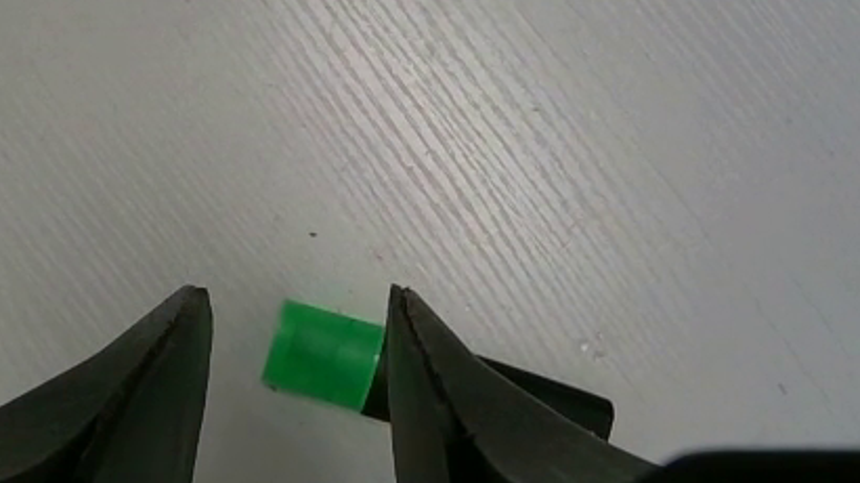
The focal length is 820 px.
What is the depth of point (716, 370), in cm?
25.4
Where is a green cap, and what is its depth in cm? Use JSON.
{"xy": [324, 351], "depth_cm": 24.4}
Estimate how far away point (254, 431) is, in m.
0.258
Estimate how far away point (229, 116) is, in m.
0.262
